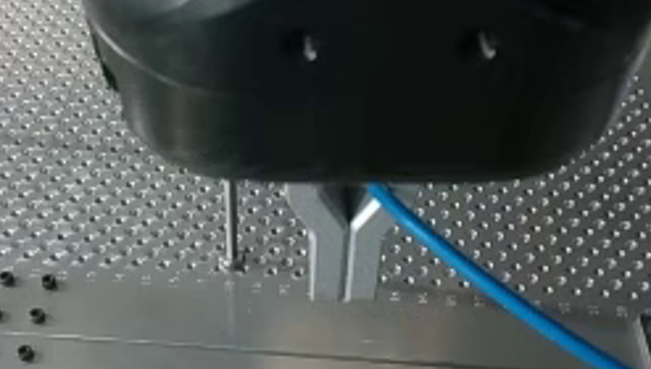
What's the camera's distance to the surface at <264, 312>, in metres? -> Somewhere near 0.557 metres.
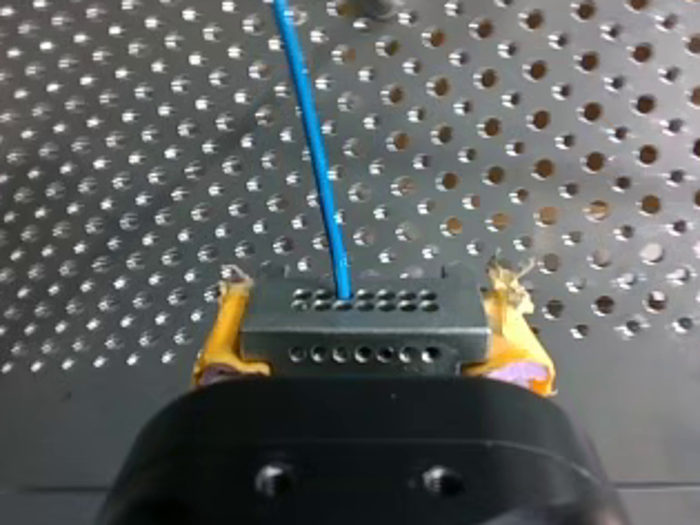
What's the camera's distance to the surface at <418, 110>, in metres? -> Somewhere near 0.292 metres.
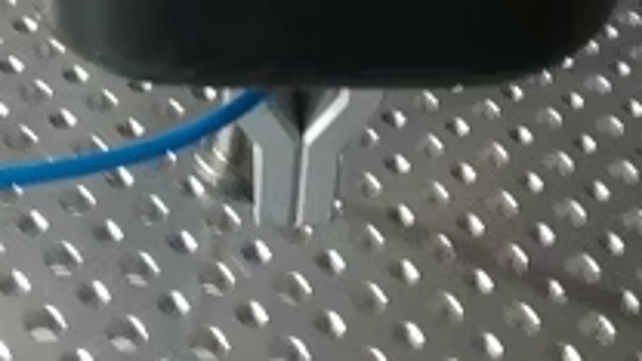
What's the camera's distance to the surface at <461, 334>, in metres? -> Somewhere near 0.244 metres.
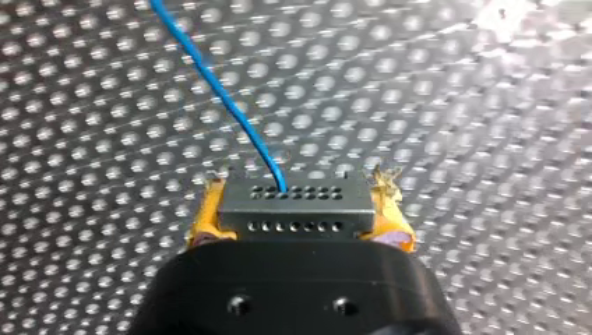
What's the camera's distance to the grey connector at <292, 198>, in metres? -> Somewhere near 0.119 metres.
